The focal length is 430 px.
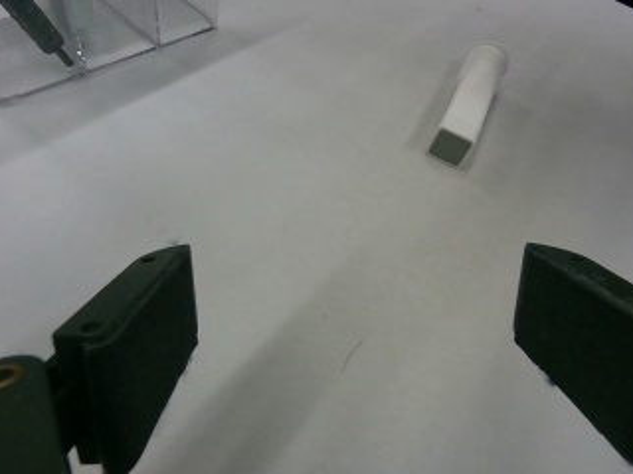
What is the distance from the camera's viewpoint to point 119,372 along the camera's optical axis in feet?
0.215

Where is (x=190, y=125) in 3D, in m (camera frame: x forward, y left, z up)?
(0.202, 0.059, 0.052)

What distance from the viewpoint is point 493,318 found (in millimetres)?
174

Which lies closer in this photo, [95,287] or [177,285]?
[177,285]

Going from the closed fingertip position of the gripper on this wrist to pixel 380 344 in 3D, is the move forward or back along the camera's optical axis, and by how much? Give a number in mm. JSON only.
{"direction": "forward", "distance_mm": 44}

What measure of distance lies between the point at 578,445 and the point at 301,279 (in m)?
0.116

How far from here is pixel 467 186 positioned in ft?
0.709

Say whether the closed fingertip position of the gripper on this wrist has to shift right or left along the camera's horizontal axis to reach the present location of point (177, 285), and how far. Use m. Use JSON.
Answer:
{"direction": "left", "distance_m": 0.040}

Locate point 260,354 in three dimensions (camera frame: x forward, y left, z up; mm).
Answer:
(147, 19, -40)

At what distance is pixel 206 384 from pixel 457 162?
15.8 cm

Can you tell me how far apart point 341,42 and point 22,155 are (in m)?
0.188

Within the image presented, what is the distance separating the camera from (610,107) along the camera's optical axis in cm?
29.2

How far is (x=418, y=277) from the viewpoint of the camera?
178 mm

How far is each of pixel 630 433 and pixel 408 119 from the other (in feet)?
0.640

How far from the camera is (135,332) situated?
2.77 inches

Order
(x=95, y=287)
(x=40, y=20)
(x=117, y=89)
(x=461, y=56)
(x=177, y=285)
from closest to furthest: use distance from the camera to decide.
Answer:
1. (x=177, y=285)
2. (x=95, y=287)
3. (x=40, y=20)
4. (x=117, y=89)
5. (x=461, y=56)

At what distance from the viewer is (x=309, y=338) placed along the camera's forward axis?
0.504 feet

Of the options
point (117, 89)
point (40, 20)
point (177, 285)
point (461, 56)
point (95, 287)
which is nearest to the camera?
point (177, 285)

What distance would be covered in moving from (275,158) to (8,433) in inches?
6.42

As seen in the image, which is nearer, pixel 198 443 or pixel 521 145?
pixel 198 443

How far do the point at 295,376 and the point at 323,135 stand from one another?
4.80 inches

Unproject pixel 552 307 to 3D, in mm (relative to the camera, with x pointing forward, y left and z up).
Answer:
(85, -47, -14)

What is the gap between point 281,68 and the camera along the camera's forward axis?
24.1 centimetres

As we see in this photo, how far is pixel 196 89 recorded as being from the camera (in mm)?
217

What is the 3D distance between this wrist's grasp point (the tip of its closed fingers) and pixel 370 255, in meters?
0.067

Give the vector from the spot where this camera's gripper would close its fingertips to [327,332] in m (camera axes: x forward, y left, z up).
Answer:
(0.043, 0.007, -0.027)
